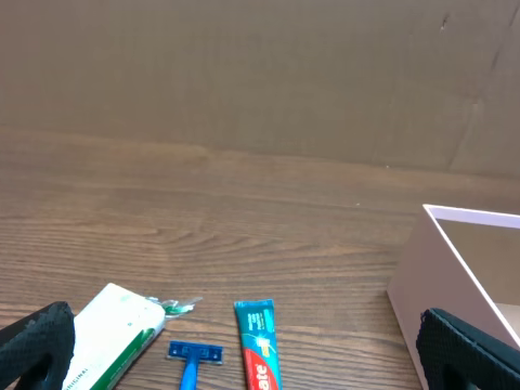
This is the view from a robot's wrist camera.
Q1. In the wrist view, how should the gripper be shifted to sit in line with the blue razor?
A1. 40 millimetres to the left and 146 millimetres down

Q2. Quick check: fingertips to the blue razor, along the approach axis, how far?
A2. About 111 millimetres

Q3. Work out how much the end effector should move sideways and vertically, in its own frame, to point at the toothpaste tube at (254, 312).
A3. 4 millimetres to the right and 148 millimetres down

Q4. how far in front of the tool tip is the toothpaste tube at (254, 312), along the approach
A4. About 154 millimetres

